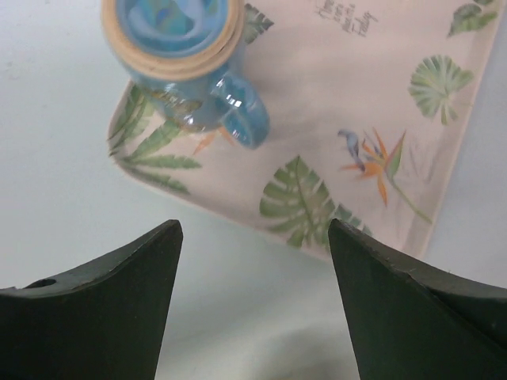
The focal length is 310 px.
Looking at this photo, what's the depth of the leaf-print tray at pixel (367, 83)?
305 mm, roughly.
What's the forward offset of the blue butterfly mug at pixel (180, 47) from the fingertips along the tool axis?
Something like 93 mm.
The mug handle at pixel (245, 120) sideways from the fingers: how far?
6 mm left or so.
left or right to line up w/ the blue butterfly mug at pixel (180, 47)?
Looks like left.
Determine whether the leaf-print tray at pixel (367, 83) is positioned to the right of the gripper in the frame.
Yes
How much approach distance remains between the fingertips and the mug handle at pixel (245, 120)?
Around 83 mm to go.
